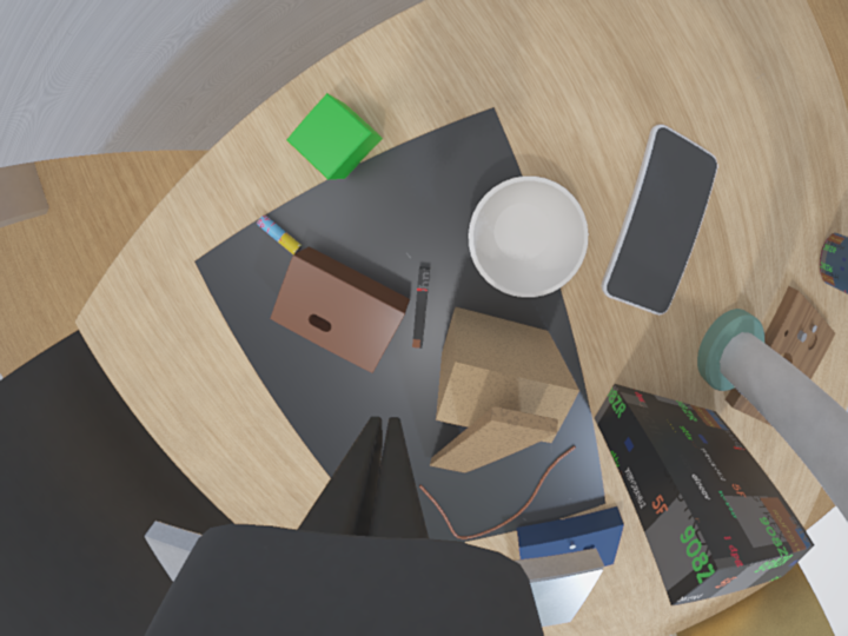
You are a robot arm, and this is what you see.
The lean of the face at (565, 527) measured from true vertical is 0 degrees.
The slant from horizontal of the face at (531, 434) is 35 degrees.
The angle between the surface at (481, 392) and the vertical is 90 degrees.
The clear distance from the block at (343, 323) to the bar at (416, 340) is 0.5 centimetres.
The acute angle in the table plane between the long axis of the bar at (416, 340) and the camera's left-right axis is 85 degrees.
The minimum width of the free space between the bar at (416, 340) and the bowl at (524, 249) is 4.1 centimetres.
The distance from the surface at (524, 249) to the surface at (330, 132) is 17.1 centimetres.
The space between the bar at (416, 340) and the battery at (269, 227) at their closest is 10.2 centimetres.
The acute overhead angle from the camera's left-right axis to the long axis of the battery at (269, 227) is 40 degrees.
